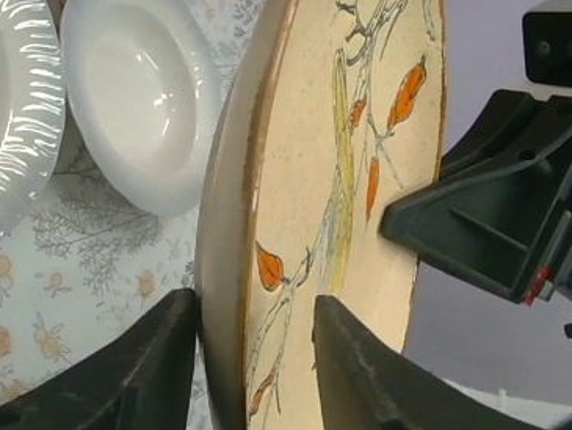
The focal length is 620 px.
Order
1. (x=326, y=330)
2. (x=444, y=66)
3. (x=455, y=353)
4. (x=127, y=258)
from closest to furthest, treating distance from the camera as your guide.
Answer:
(x=326, y=330), (x=444, y=66), (x=127, y=258), (x=455, y=353)

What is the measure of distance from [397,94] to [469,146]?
0.082m

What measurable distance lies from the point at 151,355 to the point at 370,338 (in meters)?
0.039

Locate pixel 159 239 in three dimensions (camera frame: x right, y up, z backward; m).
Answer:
(-0.101, -0.019, -0.484)

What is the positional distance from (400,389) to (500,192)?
0.733 ft

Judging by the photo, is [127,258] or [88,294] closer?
[88,294]

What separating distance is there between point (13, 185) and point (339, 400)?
0.860 feet

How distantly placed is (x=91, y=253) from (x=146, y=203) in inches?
1.99

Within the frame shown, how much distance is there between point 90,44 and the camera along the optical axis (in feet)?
1.334

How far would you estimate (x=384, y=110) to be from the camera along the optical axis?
0.773 feet

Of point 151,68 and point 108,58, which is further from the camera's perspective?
point 151,68

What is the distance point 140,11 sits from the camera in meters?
0.448

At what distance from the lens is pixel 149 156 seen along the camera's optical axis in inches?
18.25

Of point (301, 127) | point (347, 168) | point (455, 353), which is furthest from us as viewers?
point (455, 353)

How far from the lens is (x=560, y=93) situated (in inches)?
12.93

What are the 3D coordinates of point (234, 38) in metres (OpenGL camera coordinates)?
(-0.053, 0.180, -0.631)

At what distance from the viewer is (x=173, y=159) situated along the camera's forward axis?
0.478 m

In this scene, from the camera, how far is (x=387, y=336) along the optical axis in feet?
0.849

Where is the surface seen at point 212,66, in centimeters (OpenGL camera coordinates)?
(-6.2, 12.3, -51.4)

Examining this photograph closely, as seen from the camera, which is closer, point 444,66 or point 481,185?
point 444,66

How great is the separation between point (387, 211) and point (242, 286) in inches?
6.08

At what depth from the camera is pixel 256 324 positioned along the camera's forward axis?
148 mm

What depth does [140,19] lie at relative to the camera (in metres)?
0.452
